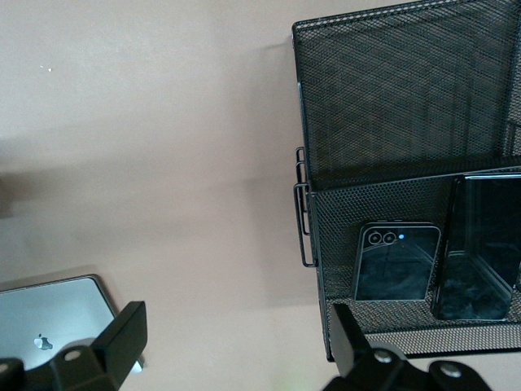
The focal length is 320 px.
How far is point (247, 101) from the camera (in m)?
0.385
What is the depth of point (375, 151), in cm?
39.5
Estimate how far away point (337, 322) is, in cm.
13.5
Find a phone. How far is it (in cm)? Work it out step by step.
Position in the image: (396, 250)
Edge pixels: (356, 260), (433, 263)
Apparent size = sqrt((433 - 356)**2 + (263 - 260)**2) = 77 px
True size ~ 7.3 cm
Distance = focal length * true size / apparent size = 320 * 7.3 / 77 = 30.3 cm
